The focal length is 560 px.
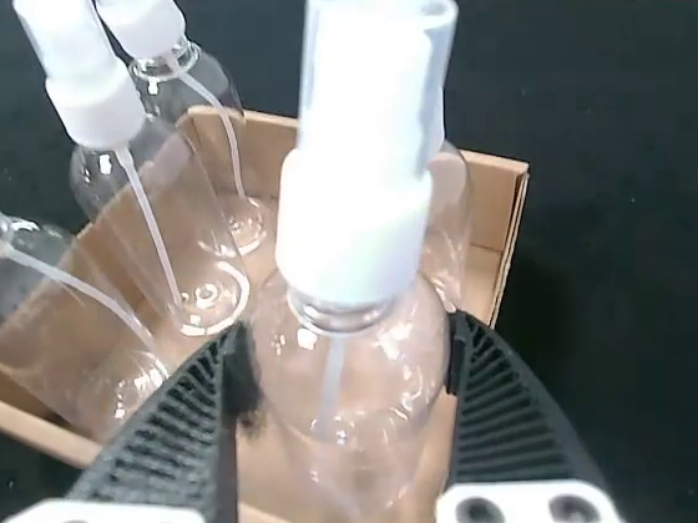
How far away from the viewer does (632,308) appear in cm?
22.8

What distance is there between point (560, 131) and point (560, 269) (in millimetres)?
86

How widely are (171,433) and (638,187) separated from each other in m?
0.242

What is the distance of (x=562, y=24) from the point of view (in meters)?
0.338

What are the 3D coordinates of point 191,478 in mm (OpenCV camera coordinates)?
(-24, 33, 87)

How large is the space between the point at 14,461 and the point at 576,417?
208 millimetres

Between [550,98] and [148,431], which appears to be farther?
[550,98]

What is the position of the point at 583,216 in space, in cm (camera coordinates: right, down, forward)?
(10.6, -2.1, 25.7)

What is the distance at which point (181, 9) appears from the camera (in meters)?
0.381

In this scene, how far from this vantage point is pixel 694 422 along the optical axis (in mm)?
200

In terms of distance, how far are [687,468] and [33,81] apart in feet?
1.292

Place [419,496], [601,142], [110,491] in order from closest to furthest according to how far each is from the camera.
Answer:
[110,491], [419,496], [601,142]

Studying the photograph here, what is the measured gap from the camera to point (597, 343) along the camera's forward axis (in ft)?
0.723

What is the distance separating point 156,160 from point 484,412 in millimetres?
119

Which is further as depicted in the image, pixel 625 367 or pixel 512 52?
pixel 512 52

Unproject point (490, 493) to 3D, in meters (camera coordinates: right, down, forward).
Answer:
(0.020, 0.032, 0.080)

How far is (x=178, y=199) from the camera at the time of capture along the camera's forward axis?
0.601 feet

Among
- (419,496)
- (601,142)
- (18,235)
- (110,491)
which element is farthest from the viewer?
(601,142)

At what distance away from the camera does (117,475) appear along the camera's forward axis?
0.286 ft

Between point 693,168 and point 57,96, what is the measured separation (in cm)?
26.6

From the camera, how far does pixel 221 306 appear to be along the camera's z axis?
238 millimetres

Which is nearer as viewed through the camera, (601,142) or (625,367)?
(625,367)

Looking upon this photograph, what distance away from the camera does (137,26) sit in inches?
6.71
